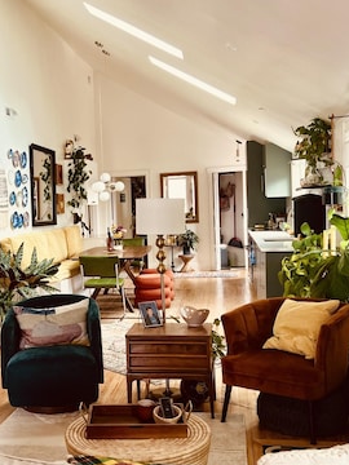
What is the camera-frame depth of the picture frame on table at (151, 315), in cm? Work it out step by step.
Edges: (150, 301), (150, 327)
Real size parallel to the image plane: about 18.9 cm
Size in the image = 327 - 301 = 26 px
Focal length: about 580 px
Depth = focal length * real size / size in the image = 580 * 18.9 / 26 = 421.6 cm
